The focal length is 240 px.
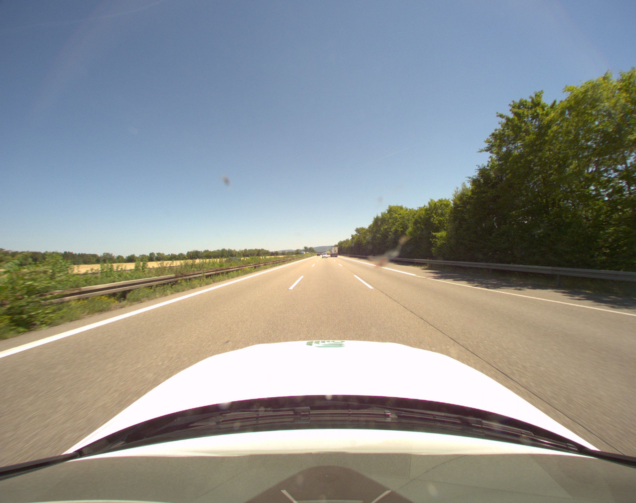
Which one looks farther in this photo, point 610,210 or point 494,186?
point 494,186

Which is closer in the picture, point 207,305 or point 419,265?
point 207,305

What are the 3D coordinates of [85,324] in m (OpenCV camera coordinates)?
(-5.38, 1.65, 5.40)

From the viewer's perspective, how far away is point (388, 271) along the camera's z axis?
18382 millimetres

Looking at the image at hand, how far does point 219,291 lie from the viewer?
9.96 metres

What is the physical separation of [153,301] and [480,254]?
1844cm

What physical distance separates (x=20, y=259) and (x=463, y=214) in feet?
75.0

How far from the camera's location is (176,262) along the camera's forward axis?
12781mm

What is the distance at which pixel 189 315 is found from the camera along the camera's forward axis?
6.06m

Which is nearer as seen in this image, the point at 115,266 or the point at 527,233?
the point at 115,266

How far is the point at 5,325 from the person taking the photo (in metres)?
4.69

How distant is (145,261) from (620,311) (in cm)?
1586

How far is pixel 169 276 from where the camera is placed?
10.2 meters

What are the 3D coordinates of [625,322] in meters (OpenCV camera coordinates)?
(6.06, 1.43, 4.75)

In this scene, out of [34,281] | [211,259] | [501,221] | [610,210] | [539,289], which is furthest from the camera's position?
[211,259]

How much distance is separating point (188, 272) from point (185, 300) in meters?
4.80

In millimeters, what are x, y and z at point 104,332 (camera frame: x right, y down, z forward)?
(-4386, 1636, 4795)

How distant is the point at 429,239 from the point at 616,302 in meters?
18.5

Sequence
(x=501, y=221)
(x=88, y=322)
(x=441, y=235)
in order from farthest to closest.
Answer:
1. (x=441, y=235)
2. (x=501, y=221)
3. (x=88, y=322)

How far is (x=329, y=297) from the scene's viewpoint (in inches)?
319

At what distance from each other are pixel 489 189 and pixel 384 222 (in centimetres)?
3509

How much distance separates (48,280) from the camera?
538cm

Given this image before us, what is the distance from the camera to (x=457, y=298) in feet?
24.7
